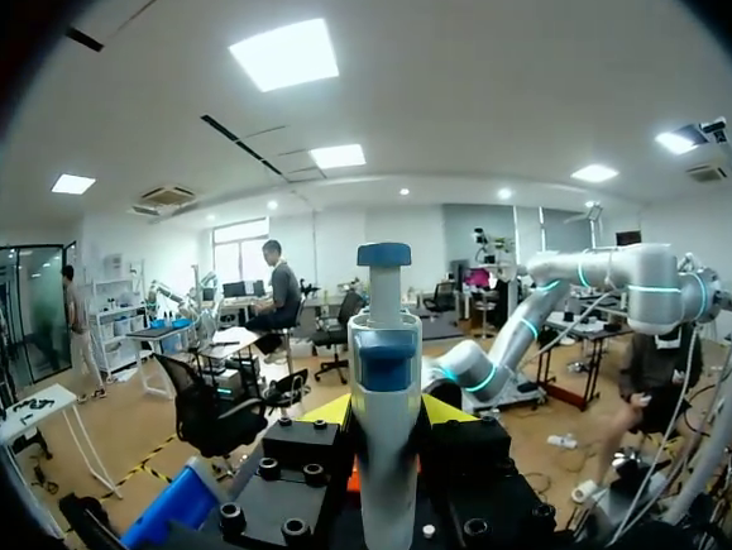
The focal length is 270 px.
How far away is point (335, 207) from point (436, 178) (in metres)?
2.348

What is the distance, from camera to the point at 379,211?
5.360 metres

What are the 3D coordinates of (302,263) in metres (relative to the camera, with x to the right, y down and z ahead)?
(-1.308, -0.244, 5.464)

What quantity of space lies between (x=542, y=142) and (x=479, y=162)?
1025 mm

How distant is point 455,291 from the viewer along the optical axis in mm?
4955

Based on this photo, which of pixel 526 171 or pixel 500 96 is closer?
pixel 500 96

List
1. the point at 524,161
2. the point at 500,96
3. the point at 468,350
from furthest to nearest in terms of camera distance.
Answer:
the point at 524,161 > the point at 500,96 > the point at 468,350

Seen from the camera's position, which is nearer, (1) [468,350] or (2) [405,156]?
(1) [468,350]

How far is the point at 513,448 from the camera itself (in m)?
1.367

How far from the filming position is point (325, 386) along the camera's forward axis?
8.998 feet

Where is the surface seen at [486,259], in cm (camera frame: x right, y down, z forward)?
(107.6, -15.0, 225.0)

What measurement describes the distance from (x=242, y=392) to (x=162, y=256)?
3.669 metres

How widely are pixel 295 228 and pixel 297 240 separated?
27.9 centimetres

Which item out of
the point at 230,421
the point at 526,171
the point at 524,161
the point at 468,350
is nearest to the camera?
the point at 468,350

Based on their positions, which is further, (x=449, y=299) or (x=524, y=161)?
(x=449, y=299)

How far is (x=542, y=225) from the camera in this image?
5130 mm

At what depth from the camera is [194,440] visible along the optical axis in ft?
3.315

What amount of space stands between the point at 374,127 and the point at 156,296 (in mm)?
2747

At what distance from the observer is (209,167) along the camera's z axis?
8.801ft

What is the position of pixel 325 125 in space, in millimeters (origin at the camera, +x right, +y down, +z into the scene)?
(-406, -1439, 2280)

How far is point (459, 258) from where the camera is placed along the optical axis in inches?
208.48

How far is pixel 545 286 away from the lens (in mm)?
672

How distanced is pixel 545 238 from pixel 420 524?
6.351 m
